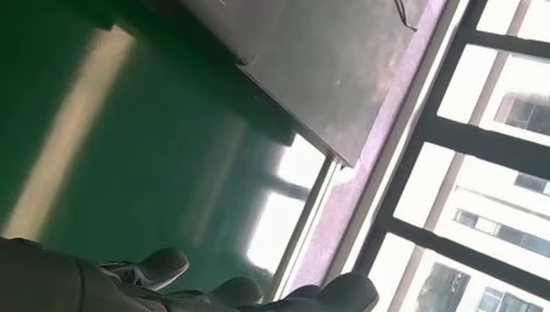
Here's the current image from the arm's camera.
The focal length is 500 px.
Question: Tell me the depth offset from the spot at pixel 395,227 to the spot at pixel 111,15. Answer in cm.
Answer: -201 centimetres

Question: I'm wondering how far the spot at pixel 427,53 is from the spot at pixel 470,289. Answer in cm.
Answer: 107 centimetres

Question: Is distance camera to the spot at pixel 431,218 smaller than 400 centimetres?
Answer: yes

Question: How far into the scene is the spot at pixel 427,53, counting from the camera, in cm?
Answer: 236 centimetres

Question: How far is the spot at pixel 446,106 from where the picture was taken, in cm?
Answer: 250 centimetres

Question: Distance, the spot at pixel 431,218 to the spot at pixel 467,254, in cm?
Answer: 22 centimetres

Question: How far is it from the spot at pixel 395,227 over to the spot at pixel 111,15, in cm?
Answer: 217 centimetres

